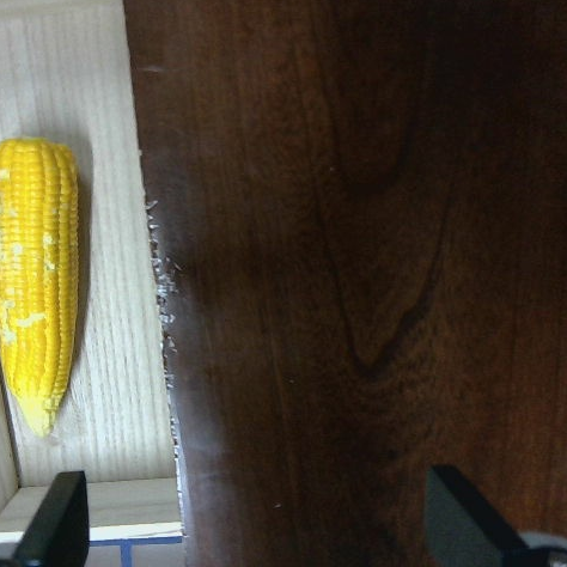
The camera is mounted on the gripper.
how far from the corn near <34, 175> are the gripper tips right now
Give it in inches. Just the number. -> 8.2
